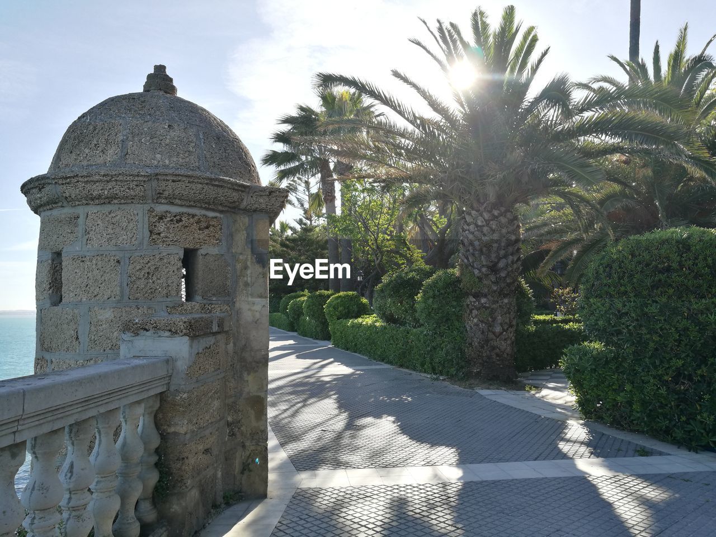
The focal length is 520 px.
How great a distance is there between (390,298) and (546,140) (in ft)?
17.0

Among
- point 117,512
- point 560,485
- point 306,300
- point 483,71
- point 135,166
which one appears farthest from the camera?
point 306,300

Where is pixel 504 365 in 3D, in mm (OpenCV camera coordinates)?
(2701, 1786, 9555)

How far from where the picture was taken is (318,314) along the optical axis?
20.1 metres

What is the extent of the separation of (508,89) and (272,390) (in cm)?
685

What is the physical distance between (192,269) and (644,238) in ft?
16.8

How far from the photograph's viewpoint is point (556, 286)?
22969 millimetres

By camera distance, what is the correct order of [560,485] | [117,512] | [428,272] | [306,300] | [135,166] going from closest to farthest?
[117,512] → [135,166] → [560,485] → [428,272] → [306,300]

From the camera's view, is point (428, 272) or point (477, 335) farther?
point (428, 272)

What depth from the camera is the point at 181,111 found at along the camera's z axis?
11.7ft

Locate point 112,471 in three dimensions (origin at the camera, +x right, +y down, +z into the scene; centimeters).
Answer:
(-117, 97, 248)

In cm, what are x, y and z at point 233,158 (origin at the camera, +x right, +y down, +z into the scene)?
(-89, -79, 372)

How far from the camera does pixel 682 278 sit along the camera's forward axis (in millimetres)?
5625

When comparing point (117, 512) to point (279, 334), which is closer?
point (117, 512)

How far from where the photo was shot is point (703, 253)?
18.4 ft

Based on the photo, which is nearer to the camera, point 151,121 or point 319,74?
point 151,121

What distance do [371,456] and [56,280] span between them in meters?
3.30

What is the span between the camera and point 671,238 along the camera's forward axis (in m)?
5.81

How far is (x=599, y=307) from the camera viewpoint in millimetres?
6164

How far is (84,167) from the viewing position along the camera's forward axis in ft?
10.6

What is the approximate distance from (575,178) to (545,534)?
5985 millimetres

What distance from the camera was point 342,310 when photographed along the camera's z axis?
1714 cm

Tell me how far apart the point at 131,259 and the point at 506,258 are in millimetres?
7544
